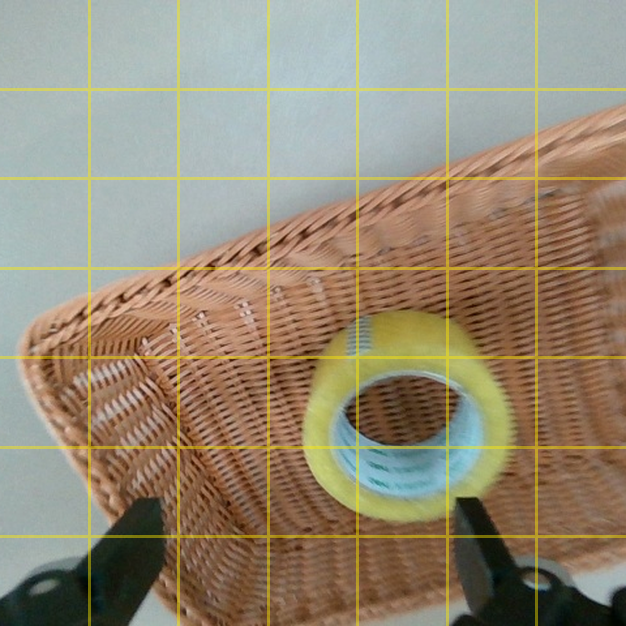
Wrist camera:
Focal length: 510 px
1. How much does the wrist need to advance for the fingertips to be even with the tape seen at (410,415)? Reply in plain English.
Projected onto the approach axis, the distance from the fingertips to the tape seen at (410,415) comes to 6.3 inches.
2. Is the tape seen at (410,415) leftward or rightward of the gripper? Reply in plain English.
Relative to the end effector, the tape seen at (410,415) falls on the right.
